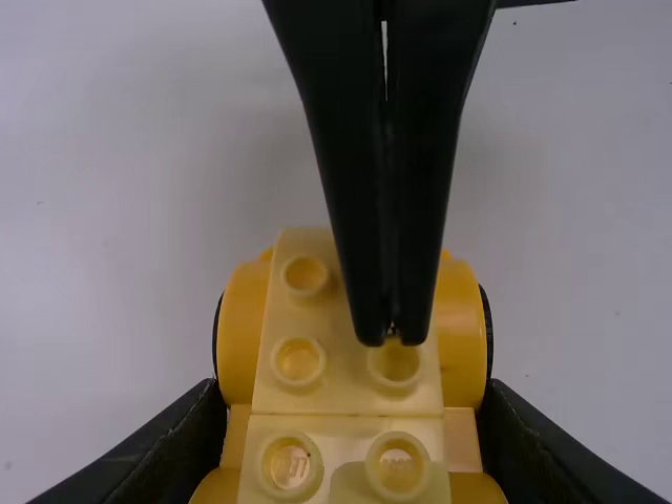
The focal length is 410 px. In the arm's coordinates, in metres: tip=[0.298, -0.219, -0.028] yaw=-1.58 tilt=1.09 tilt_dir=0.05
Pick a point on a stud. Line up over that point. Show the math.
Stud: at (398, 362)
Where the gripper would land: (347, 404)
Error right in the picture ≈ 0.012 m
Error up in the picture ≈ -0.002 m
Picture right, in the arm's axes = (cos(yaw), sin(yaw)) = (cos(-1.58), sin(-1.58)) = (-0.009, -1.000)
Picture up, in the arm's axes = (-sin(yaw), cos(yaw)) = (1.000, -0.009)
Move = error right * picture right + error up * picture up = 0.012 * (-0.009, -1.000) + (-0.002) * (1.000, -0.009) = (-0.002, -0.012) m
Target = tip + move = (0.298, -0.219) + (-0.002, -0.012) = (0.296, -0.231) m
Length of the move = sqrt((-0.002)^2 + (-0.012)^2) = 0.012 m
Lined up already (within 0.02 m)? 0.012 < 0.02, so yes
